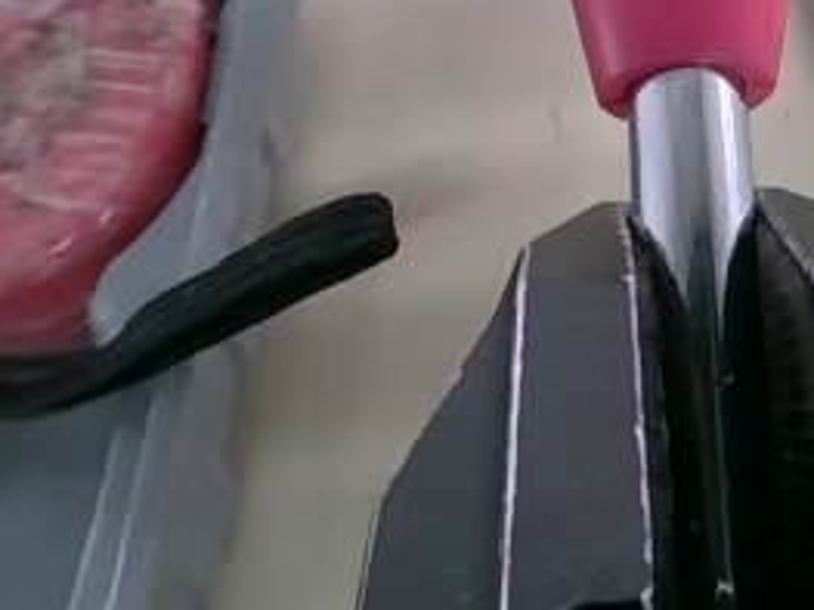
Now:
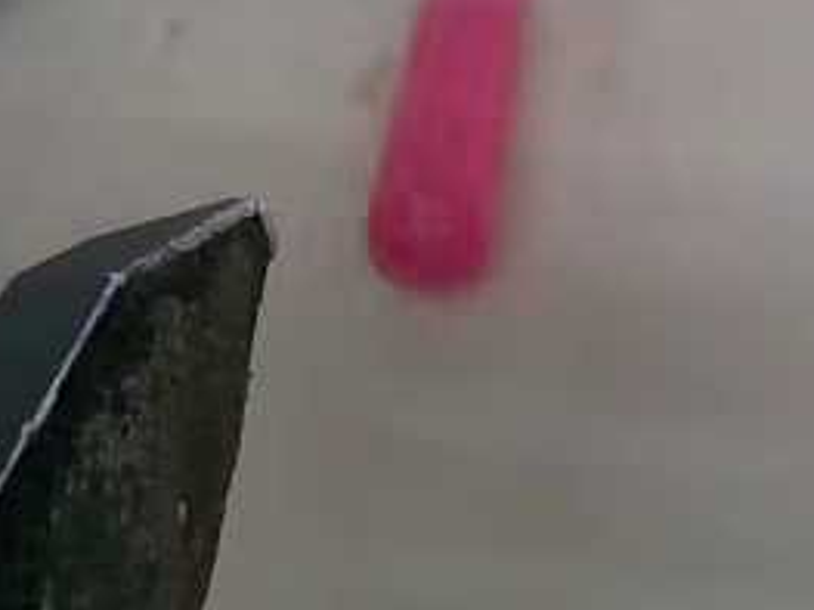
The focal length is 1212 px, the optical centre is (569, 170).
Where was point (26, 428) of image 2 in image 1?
on the gripper
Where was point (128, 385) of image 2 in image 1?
on the gripper
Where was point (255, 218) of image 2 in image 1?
on the gripper
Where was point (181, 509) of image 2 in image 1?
on the gripper
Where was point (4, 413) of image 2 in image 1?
on the gripper
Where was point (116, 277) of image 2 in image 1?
on the gripper
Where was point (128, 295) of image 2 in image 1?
on the gripper
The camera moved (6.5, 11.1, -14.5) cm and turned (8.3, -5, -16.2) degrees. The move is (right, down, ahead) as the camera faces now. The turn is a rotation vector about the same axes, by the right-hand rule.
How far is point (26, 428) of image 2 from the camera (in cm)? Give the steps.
Same point in image 1: it moves with the camera, so can't triangulate
Estimated depth: about 6.1 cm
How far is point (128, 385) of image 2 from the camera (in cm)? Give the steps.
Same point in image 1: it moves with the camera, so can't triangulate
Estimated depth: about 7.1 cm
